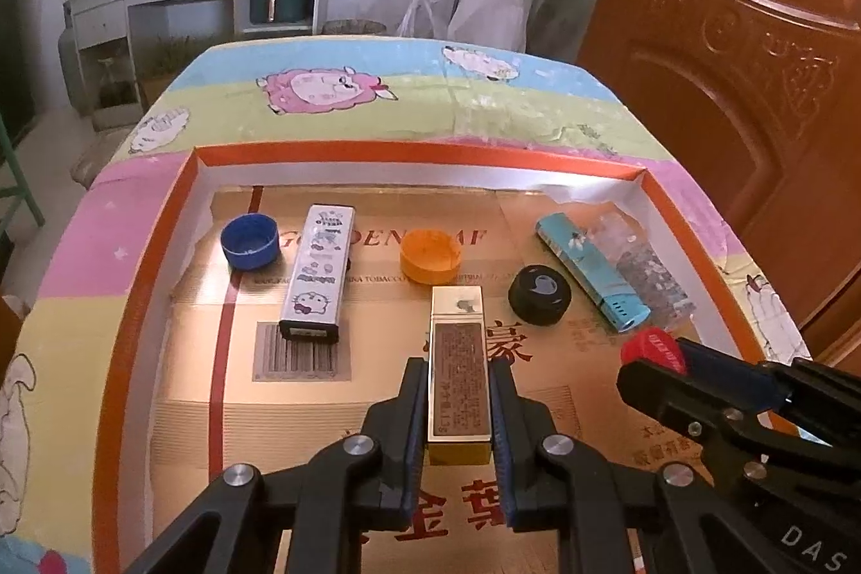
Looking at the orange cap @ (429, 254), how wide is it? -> 1.2 inches
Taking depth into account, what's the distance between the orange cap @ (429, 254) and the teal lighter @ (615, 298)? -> Best guess: 3.8 inches.
